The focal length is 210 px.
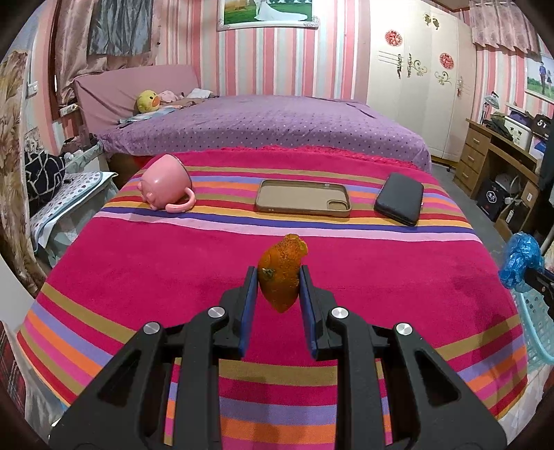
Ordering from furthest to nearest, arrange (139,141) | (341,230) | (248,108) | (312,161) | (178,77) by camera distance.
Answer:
1. (178,77)
2. (248,108)
3. (139,141)
4. (312,161)
5. (341,230)

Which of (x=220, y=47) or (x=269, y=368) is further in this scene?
(x=220, y=47)

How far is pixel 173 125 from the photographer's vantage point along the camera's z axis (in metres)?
1.022

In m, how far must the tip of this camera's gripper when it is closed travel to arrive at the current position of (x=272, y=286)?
0.024

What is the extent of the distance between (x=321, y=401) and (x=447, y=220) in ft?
1.171

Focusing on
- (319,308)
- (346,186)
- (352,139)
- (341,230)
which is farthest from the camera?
(352,139)

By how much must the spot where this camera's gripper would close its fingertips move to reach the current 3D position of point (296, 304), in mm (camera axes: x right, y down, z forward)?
(18, 45, 62)

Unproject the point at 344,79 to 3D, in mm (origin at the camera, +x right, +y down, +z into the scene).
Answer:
(888, -1856, 2271)

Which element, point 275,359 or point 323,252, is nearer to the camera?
point 275,359

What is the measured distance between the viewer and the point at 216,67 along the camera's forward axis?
7.585 feet

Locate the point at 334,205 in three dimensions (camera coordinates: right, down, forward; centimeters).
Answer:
(9.0, -2.3, 32.6)

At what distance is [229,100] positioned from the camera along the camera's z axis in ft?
6.266

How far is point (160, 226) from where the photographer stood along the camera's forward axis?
0.908ft

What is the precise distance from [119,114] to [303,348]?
6.444ft

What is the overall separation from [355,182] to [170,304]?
14.05 inches

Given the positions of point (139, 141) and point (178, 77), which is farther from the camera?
point (178, 77)

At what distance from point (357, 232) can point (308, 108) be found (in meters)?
1.305

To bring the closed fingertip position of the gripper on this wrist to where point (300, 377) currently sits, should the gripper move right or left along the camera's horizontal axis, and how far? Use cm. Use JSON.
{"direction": "right", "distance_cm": 1.9}

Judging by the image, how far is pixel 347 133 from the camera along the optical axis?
91.8cm

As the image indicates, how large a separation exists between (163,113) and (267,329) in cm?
186.3

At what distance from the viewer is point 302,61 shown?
7.215 feet

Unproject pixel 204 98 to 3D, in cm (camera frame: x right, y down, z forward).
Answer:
(-91.5, -152.6, 226.2)

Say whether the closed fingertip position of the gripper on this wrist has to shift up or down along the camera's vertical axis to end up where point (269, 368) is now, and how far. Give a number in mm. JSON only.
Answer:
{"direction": "down", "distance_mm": 86}

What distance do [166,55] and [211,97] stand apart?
896 millimetres

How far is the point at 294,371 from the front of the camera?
0.466 feet

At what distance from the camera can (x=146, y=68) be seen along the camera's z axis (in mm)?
1445

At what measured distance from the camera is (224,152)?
17.52 inches
